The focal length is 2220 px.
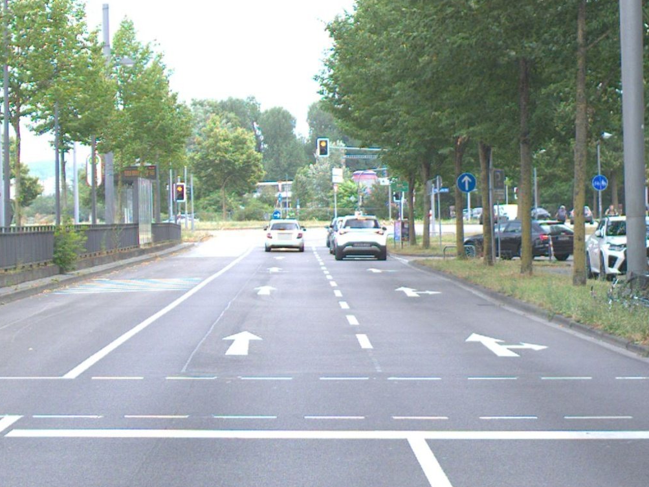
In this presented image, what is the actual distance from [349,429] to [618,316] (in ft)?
47.4

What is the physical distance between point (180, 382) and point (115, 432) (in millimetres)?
4692

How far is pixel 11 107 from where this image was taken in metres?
51.5

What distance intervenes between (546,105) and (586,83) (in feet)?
27.9

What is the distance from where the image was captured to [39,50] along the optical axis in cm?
5150

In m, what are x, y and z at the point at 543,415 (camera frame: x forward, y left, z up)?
(17.14, -1.69, -1.32)

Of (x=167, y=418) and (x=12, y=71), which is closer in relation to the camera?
(x=167, y=418)

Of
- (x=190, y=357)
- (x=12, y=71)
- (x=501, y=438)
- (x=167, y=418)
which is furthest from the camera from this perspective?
(x=12, y=71)

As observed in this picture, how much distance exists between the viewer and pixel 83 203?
61782 millimetres

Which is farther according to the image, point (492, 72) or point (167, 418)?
point (492, 72)

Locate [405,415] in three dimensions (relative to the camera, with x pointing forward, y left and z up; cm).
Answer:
(1704, -62, -131)

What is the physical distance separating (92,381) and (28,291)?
20.0 m

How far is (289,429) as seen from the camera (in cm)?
1582

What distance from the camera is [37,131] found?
51.8 metres

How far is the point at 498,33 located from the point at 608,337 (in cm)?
1661

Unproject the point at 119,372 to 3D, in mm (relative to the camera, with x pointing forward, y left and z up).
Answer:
(21204, 1963, -1228)

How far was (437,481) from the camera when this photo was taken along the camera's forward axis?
13028 millimetres

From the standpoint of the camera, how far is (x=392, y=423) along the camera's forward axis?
16441 mm

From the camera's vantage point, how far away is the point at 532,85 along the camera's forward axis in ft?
174

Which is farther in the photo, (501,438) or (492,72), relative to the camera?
(492,72)

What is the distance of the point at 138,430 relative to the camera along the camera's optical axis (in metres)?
15.6

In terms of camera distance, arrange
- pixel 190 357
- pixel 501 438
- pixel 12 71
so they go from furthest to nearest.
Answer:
pixel 12 71 > pixel 190 357 > pixel 501 438

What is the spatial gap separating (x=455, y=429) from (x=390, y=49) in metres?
36.1
